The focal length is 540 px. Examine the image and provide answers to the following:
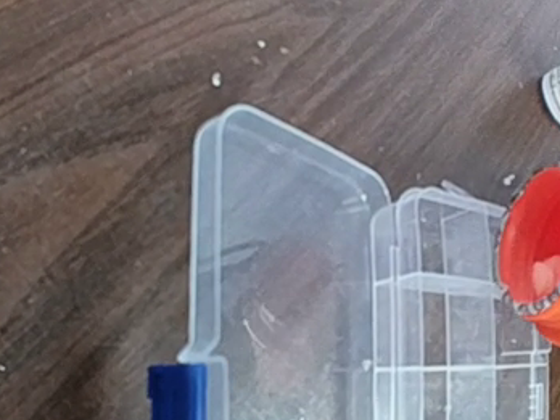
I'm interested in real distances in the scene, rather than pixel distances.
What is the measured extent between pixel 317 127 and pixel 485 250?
2.43 inches

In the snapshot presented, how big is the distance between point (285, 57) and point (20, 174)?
0.087 m

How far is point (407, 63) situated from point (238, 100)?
7.5 cm

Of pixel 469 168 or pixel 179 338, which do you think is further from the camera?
pixel 469 168

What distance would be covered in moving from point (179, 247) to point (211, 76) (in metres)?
0.050

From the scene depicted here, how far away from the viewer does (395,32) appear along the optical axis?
19.4cm

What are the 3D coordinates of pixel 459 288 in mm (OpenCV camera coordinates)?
(52, 22, 149)

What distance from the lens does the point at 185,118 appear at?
0.141m

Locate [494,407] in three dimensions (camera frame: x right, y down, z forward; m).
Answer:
(0.070, 0.061, 0.157)

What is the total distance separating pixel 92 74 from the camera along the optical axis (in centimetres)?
13.2

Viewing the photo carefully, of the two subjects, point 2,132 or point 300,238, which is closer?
point 2,132

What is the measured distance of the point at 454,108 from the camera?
19.9 cm

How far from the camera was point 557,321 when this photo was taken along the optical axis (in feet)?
0.410

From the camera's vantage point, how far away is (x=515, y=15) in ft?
0.816

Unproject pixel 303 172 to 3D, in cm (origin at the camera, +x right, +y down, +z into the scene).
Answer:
(0.6, -1.0, 14.0)

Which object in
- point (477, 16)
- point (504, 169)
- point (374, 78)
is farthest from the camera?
point (477, 16)

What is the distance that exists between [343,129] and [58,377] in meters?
0.109

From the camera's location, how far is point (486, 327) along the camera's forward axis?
0.523 ft

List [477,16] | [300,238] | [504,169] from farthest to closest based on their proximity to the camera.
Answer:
[477,16], [504,169], [300,238]

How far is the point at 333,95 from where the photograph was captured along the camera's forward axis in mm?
169

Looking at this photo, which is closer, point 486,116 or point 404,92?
point 404,92

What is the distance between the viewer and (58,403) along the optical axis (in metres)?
0.107

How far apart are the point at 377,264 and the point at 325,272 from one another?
0.015 meters
